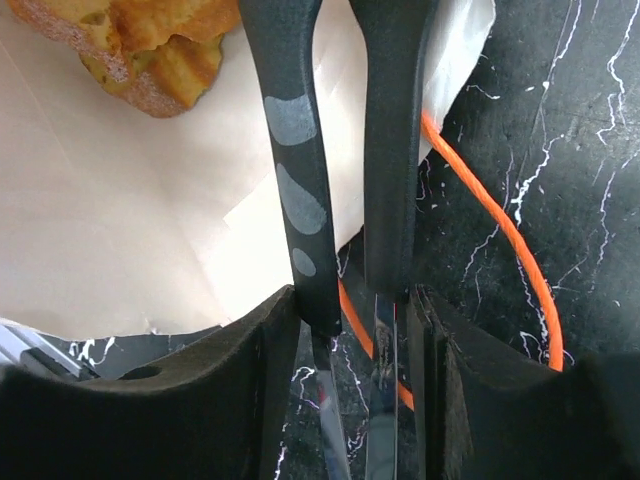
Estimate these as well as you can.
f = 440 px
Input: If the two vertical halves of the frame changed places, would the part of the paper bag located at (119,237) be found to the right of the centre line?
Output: yes
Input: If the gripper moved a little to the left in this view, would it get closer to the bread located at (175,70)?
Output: yes
